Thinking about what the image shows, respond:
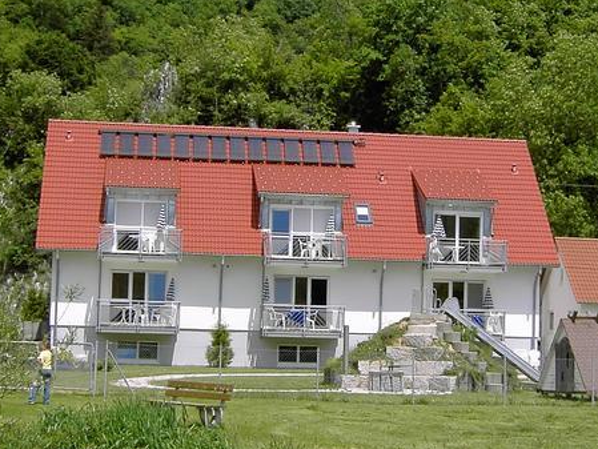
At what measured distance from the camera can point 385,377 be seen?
1266 inches

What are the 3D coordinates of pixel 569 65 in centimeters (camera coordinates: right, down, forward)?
(1136, -666, 5281)

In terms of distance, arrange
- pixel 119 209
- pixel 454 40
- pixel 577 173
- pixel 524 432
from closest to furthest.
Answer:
pixel 524 432, pixel 119 209, pixel 577 173, pixel 454 40

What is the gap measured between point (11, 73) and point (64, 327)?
32550mm

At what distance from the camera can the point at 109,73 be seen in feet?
223

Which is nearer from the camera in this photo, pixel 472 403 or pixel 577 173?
pixel 472 403

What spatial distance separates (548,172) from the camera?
172ft

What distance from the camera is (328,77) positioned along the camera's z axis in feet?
206

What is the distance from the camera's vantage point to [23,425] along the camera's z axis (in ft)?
43.6

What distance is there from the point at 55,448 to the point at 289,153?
30.8m

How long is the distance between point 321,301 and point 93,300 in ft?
25.2

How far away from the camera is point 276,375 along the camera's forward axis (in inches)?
1440

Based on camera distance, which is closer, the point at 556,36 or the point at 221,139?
the point at 221,139

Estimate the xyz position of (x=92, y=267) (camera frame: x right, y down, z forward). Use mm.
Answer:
(-6822, 1418, 42281)

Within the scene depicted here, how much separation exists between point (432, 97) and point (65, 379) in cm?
3380

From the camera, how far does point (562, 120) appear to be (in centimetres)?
5284

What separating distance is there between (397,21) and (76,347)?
91.1ft

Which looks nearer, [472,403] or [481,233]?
[472,403]

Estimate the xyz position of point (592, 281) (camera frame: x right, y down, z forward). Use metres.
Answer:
(10.32, 2.02, 44.10)

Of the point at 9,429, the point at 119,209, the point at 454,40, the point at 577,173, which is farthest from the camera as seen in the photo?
the point at 454,40

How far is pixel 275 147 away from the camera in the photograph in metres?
45.4

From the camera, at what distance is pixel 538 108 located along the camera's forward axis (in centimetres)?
5237

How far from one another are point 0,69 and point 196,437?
2043 inches
